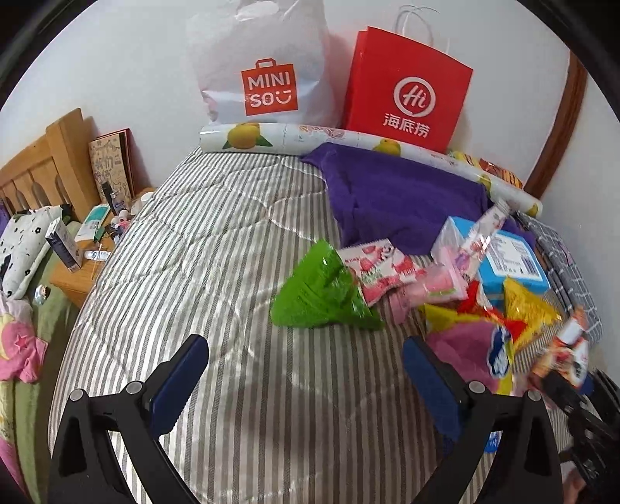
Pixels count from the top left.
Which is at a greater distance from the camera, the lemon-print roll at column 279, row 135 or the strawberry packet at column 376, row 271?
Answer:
The lemon-print roll
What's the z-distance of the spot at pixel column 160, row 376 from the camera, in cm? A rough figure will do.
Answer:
7 cm
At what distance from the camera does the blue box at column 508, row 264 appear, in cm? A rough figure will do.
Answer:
18 cm
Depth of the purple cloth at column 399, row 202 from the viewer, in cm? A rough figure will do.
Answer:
32 cm
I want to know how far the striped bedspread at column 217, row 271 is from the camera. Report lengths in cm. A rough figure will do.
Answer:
20 cm
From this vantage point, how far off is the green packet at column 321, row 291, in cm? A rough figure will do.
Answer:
15 cm
